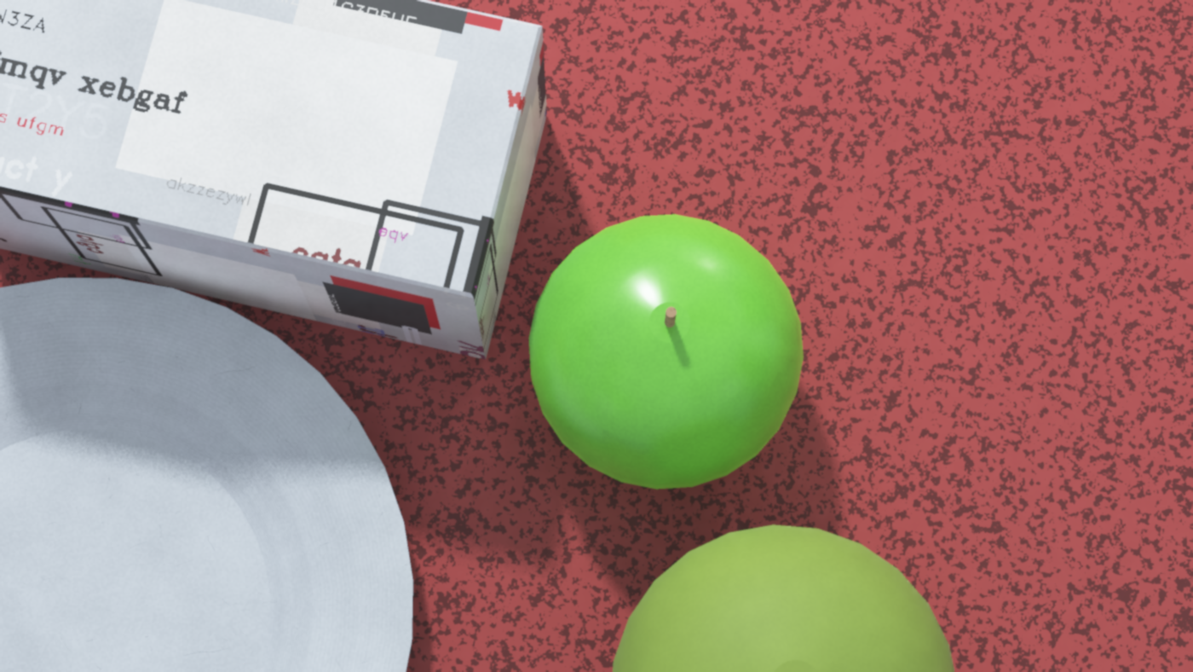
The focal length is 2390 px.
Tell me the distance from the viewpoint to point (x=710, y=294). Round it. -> 56 cm
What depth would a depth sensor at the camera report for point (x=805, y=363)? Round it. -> 62 cm
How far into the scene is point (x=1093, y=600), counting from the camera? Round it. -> 60 cm
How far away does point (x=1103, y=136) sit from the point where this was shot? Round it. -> 63 cm
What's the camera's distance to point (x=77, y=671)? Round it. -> 59 cm
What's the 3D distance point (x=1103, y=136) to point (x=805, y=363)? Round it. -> 10 cm
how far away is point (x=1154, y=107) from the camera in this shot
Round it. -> 63 cm
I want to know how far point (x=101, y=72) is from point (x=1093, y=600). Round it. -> 28 cm
